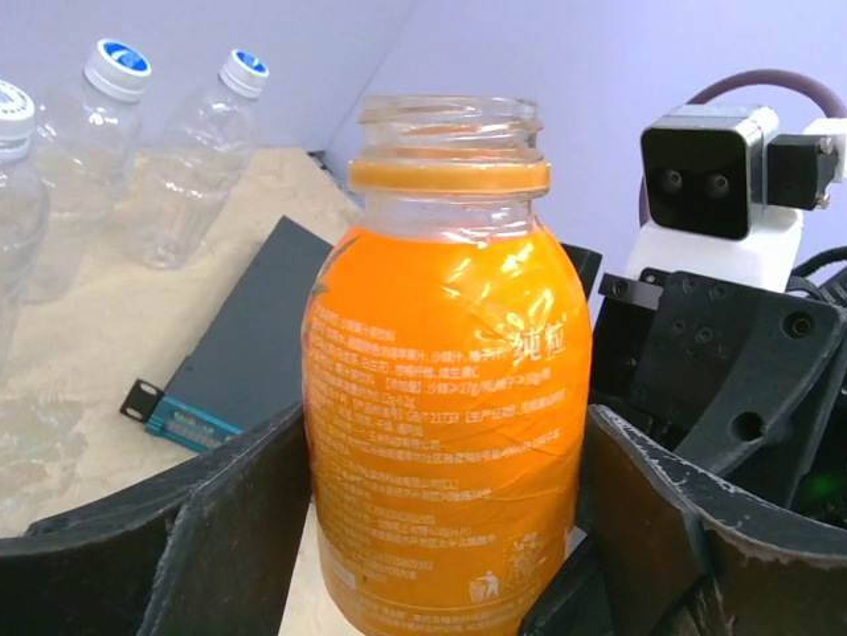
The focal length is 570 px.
(1) Seen from the camera, does reaching the bottle located at [445, 338] from its left put the hand between the cap located at [118, 69] and the bottle located at [445, 338]? Format: JSON
Solution: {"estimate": "yes"}
(2) If this were one lens of a stereo pair, which would show the smaller disparity between left and right images: the cap located at [118, 69] or the bottle located at [445, 338]? Format: JSON
Solution: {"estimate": "the cap"}
(3) If you stood beside the camera facing the same way as the lens, which side is the cap located at [118, 69] on, right or left? Format: JSON
Solution: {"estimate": "left"}
(4) Reading the picture as a north-up map, is the bottle located at [445, 338] further north than the cap located at [118, 69]? Format: JSON
Solution: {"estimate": "no"}
